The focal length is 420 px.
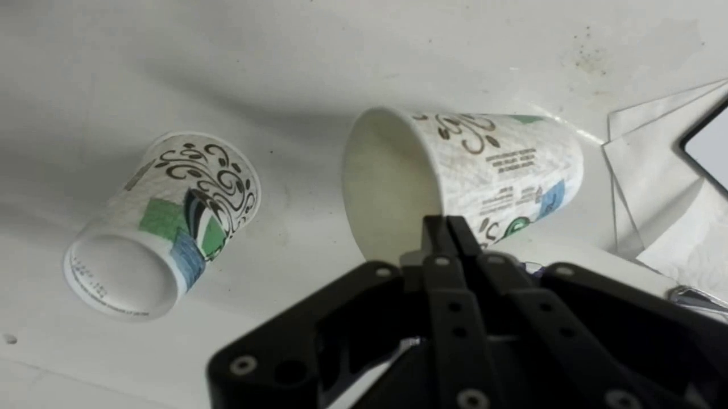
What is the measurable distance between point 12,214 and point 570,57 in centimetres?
42.9

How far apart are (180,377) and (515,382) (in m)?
0.425

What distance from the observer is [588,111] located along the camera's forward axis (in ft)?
0.934

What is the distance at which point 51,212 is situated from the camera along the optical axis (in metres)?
0.330

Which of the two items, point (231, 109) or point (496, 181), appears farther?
point (231, 109)

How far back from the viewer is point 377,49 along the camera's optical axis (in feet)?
0.877

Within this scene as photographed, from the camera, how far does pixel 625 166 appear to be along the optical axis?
30.2cm

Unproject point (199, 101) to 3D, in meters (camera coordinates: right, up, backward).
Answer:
(-0.114, 0.072, -0.286)

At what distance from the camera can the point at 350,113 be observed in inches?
11.32

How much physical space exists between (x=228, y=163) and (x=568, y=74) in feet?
0.768

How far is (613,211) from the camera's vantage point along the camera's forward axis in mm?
321

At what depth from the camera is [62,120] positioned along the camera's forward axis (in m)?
0.294

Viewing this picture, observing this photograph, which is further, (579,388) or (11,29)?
(11,29)

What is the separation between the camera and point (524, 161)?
0.205m

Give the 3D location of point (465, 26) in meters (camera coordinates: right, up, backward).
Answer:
(0.061, 0.112, -0.260)

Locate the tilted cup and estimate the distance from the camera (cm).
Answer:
(506, 165), 19.6 cm

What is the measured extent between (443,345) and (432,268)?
0.042 metres
